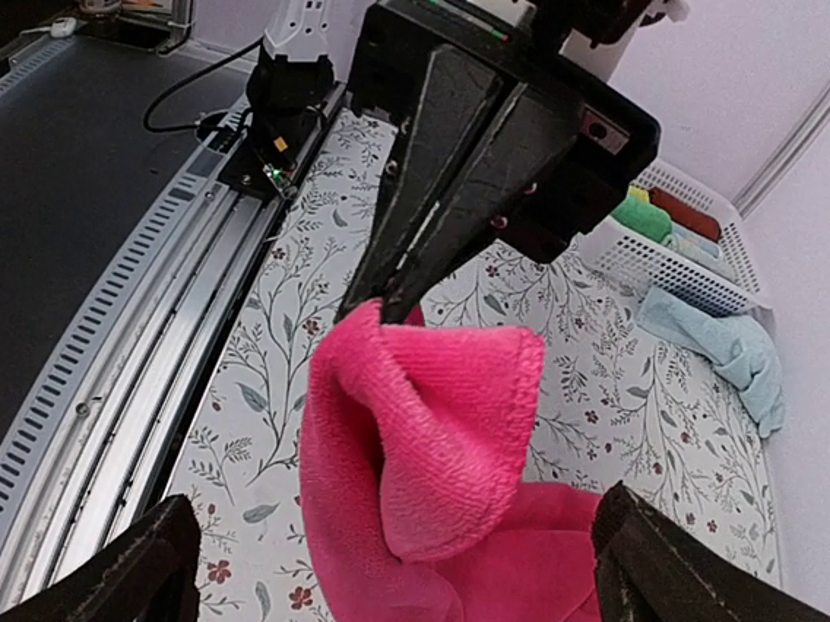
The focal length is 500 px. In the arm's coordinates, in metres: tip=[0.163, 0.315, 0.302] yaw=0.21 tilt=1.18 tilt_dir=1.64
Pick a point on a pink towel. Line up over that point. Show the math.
Pink towel: at (428, 535)
Going straight down, the gripper lands at: (354, 550)
Error right in the picture ≈ 0.011 m
Error up in the picture ≈ 0.000 m
Picture right, in the arm's axes = (cos(yaw), sin(yaw)) = (cos(0.21), sin(0.21)) = (0.978, 0.208)
Picture up, in the arm's axes = (-sin(yaw), cos(yaw)) = (-0.208, 0.978)
Move = error right × picture right + error up × picture up = 0.011 × (0.978, 0.208) + 0.000 × (-0.208, 0.978) = (0.011, 0.002) m
New position = tip + move = (0.163, 0.315) + (0.011, 0.002) = (0.174, 0.317) m
Distance to move = √(0.011² + 0.002²) = 0.011 m
Lined up already (within 0.02 m)? 0.011 < 0.02, so yes
